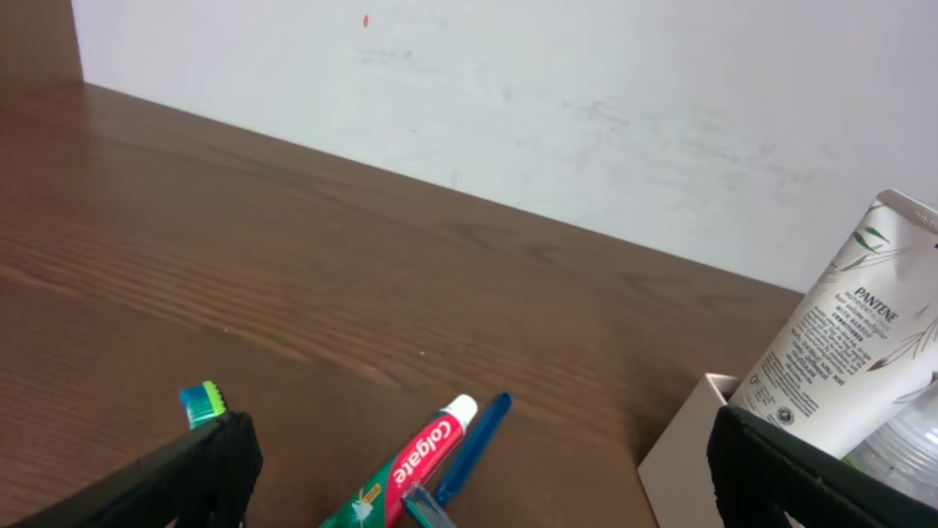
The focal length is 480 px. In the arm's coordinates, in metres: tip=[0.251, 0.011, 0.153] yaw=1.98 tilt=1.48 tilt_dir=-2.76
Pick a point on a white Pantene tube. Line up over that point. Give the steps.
White Pantene tube: at (847, 364)
Going straight down, the gripper lands: below the image
Offset right in the image ≈ 0.173 m
Offset up in the image ≈ 0.087 m
Image right, in the arm's axes = (cos(yaw), sin(yaw)) = (cos(1.98), sin(1.98)) = (-0.398, 0.917)
Image up, in the arm's axes = (-sin(yaw), cos(yaw)) = (-0.917, -0.398)
Move = offset right × image right + offset up × image up = 0.173 × (-0.398, 0.917) + 0.087 × (-0.917, -0.398) = (-0.149, 0.124) m
Target = tip + move = (0.251, 0.011) + (-0.149, 0.124) = (0.102, 0.135) m
Length of the move = √((-0.149)² + 0.124²) = 0.194 m
Lined up before the move (within 0.02 m)? 0.194 ≥ 0.02, so no
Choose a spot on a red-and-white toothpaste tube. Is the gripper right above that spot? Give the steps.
Red-and-white toothpaste tube: at (428, 453)
Going straight down, the gripper lands: below the image
Offset right in the image ≈ 0.018 m
Offset up in the image ≈ 0.108 m
Image right, in the arm's axes = (cos(yaw), sin(yaw)) = (cos(1.98), sin(1.98)) = (-0.398, 0.917)
Image up, in the arm's axes = (-sin(yaw), cos(yaw)) = (-0.917, -0.398)
Move = offset right × image right + offset up × image up = 0.018 × (-0.398, 0.917) + 0.108 × (-0.917, -0.398) = (-0.106, -0.026) m
Target = tip + move = (0.251, 0.011) + (-0.106, -0.026) = (0.145, -0.015) m
Length of the move = √((-0.106)² + (-0.026)²) = 0.109 m
Lined up (within 0.02 m)? 0.109 ≥ 0.02, so no
